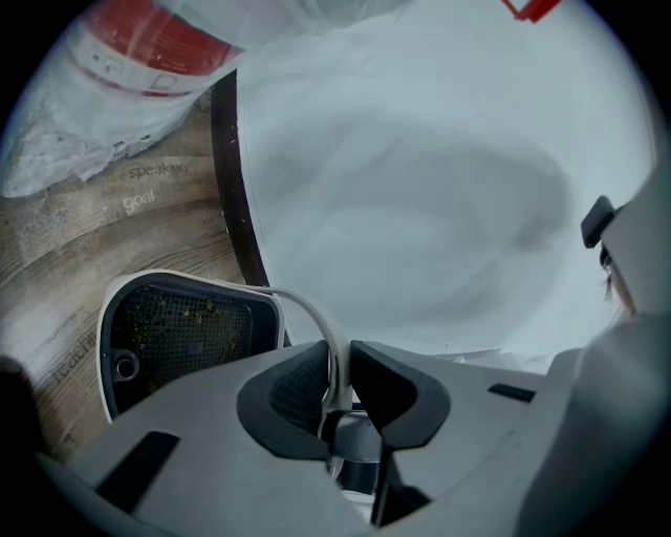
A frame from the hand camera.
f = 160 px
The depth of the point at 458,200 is 23 cm.
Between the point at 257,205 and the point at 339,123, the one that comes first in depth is the point at 339,123.
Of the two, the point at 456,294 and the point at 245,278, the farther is the point at 245,278.
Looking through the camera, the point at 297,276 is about 35 cm away.
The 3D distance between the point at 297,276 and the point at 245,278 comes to 14 cm.
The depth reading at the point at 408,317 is 35 cm.
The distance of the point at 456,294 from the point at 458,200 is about 20 cm.
